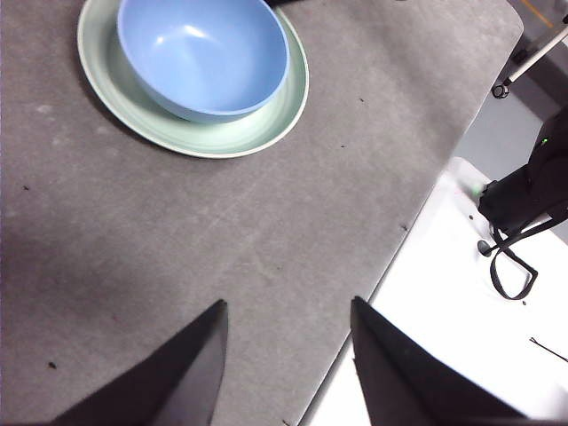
Query: How far are the tips of the gripper jaws from the green plate at (267, 124)?
Result: 29.3 centimeters
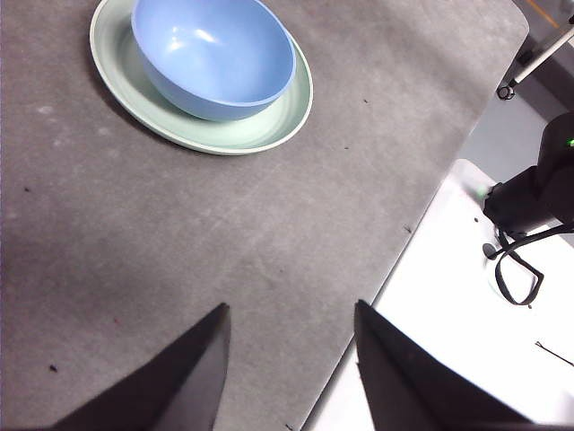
Query: How far are the tips of the gripper jaws from the blue bowl at (214, 55)?
Result: 34.2 centimeters
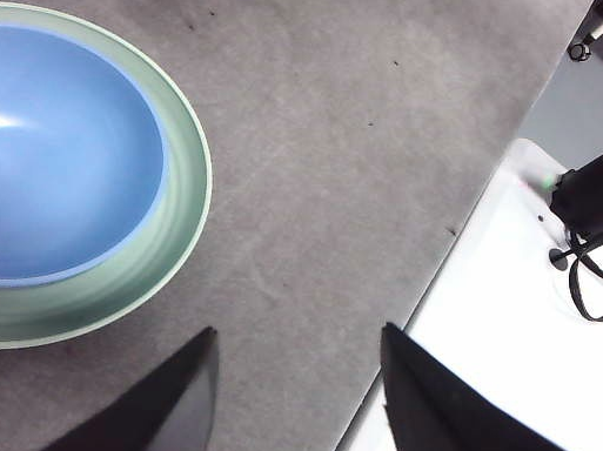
Query: How far are the tips of the gripper jaws from the bowl at (22, 154)?
Result: 24.4 centimeters
